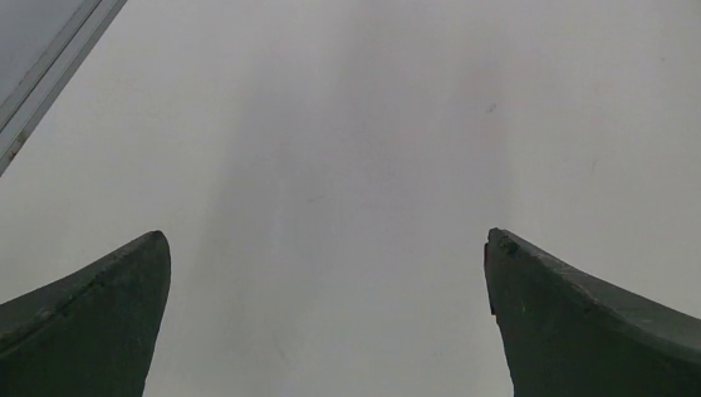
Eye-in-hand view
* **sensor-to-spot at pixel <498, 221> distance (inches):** 10.9
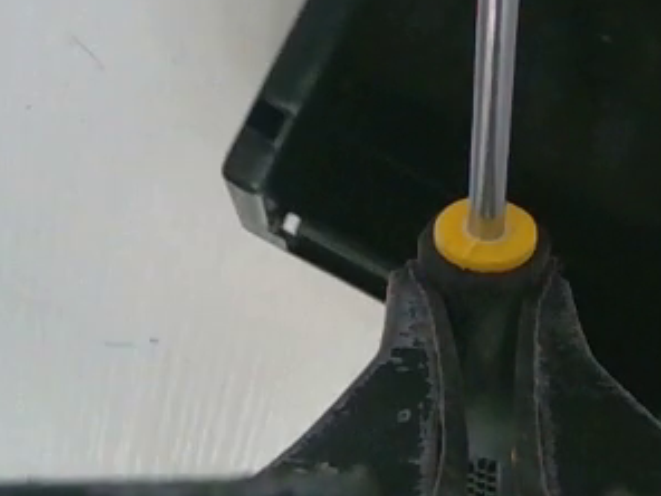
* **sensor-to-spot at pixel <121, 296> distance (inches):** 13.3
